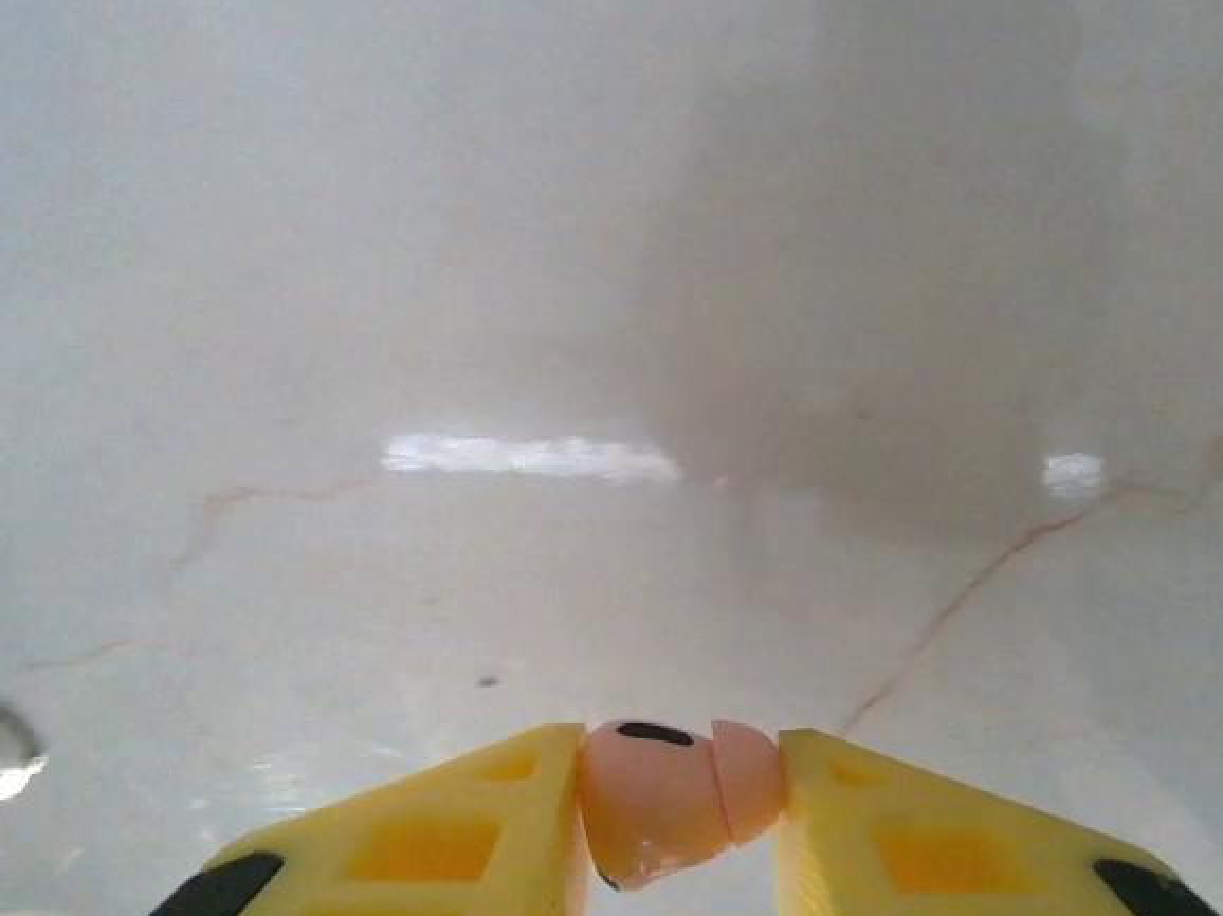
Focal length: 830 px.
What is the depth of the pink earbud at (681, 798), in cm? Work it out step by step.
Physical size ≈ 1.4 cm
Opposite edges: (681, 730), (681, 868)
Size in the image = 868 − 730 = 138 px
Distance from the camera = focal length × physical size / size in the image = 830 × 1.4 / 138 = 8.4 cm
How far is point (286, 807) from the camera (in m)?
0.181
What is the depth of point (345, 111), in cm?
9.1
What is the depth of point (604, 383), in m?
0.103
